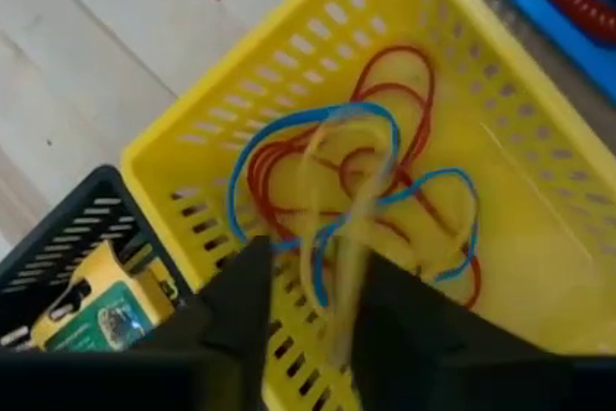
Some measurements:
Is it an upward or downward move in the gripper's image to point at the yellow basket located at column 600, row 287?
Down.
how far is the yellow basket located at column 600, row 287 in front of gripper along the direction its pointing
Roughly 3.4 cm ahead of the tips.
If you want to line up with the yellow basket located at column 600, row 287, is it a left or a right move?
Easy: right.
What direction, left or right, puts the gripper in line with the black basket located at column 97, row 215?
Left, judging by the image.
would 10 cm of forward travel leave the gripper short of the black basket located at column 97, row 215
no
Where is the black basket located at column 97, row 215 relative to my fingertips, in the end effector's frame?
You'd move 7.4 cm left, 2.6 cm down and 7.3 cm forward.
